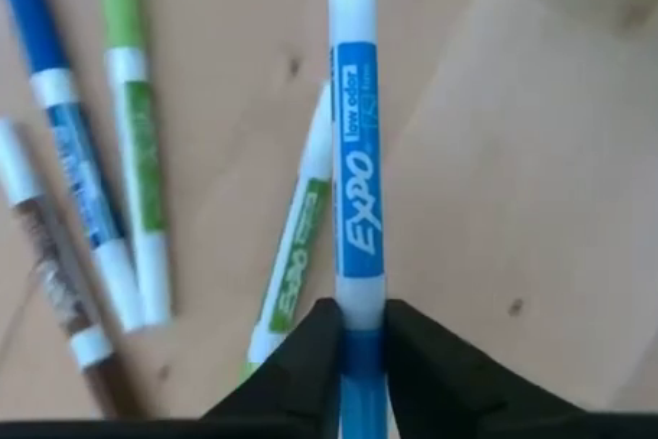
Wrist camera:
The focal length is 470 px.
Operator: Robot, how far forward along the gripper's pointing direction is the blue marker seen at (51, 80) from your fingertips (centimeters)?
Robot: 5.6 cm
Operator: From the tips of the fingers, how far forward along the approach axis is the green-and-white marker seen at (127, 62) (centimeters)?
Robot: 5.4 cm
Operator: Alignment to the green-and-white marker seen at (127, 62), two components please: lateral and vertical. (Unit: centimeters)
Robot: left: 6.7 cm, up: 5.6 cm
Operator: Sideways, where's the blue marker seen at (51, 80) compared to the fingertips (centimeters)?
Robot: left: 9.2 cm
